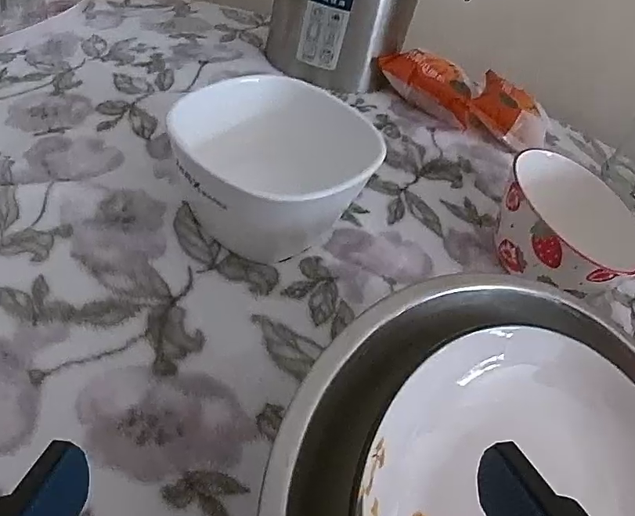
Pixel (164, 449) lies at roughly 18.6 centimetres from the camera.
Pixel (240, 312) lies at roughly 24.1 centimetres from the camera.
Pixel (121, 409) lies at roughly 19.3 centimetres from the camera.
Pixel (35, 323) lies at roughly 20.8 centimetres from the camera.
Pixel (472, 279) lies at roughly 20.5 centimetres from the camera.
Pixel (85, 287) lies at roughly 22.8 centimetres from the camera.
